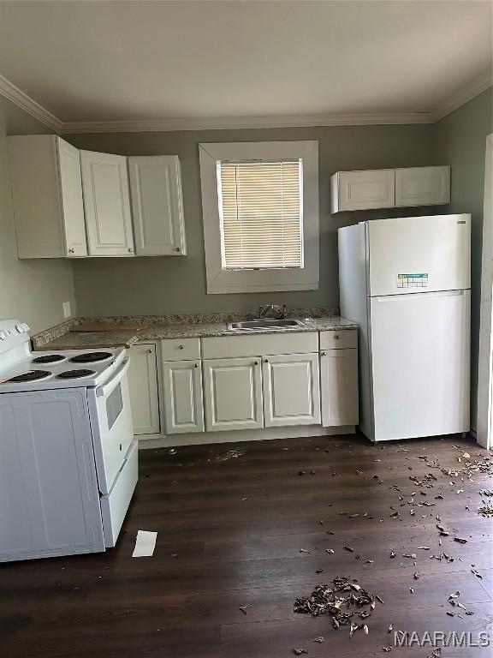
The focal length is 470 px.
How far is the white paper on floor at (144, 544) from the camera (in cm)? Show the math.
Endpoints: (147, 531), (142, 557)
Actual span: about 13.6 cm
Apparent span = sqrt((147 - 142)^2 + (557 - 531)^2) = 26 px
Depth = focal length * actual span / apparent span = 470 * 13.6 / 26 = 245.8 cm
